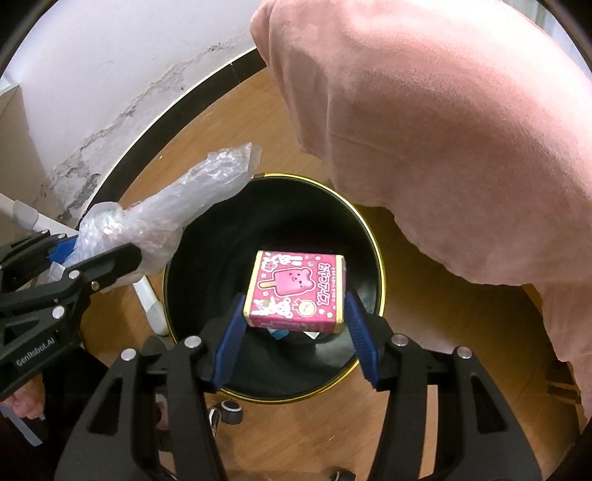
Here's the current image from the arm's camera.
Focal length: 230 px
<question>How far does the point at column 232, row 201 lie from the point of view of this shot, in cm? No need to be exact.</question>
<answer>27 centimeters</answer>
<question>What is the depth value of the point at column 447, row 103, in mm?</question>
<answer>92 millimeters</answer>
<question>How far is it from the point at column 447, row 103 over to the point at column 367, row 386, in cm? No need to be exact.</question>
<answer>47 centimeters</answer>
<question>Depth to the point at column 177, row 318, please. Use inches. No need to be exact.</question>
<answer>9 inches</answer>
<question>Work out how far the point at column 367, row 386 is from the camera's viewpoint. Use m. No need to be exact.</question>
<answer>0.37 meters</answer>
